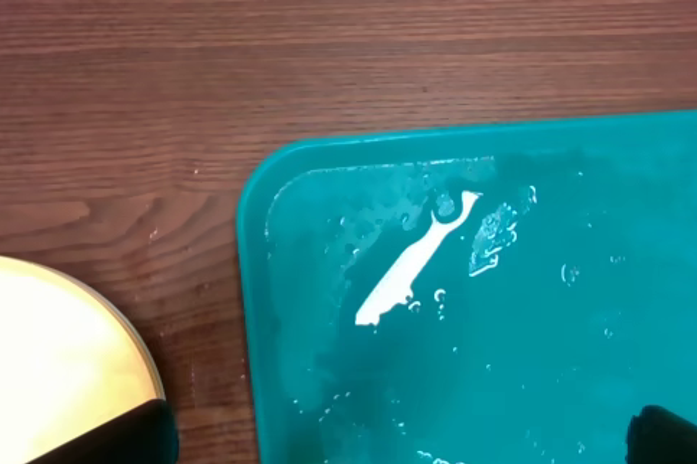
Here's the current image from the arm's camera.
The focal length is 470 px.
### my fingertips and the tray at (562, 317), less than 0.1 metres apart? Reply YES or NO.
NO

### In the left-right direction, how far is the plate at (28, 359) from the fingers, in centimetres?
20.2 centimetres to the left

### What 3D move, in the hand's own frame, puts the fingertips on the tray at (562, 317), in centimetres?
10.0 centimetres to the right, 9.1 centimetres down, 18.1 centimetres forward

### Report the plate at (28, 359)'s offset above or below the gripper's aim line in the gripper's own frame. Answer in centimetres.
8.5 centimetres down

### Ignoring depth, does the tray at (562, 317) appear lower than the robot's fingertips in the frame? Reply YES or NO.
NO

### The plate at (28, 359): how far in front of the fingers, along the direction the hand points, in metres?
0.129 metres

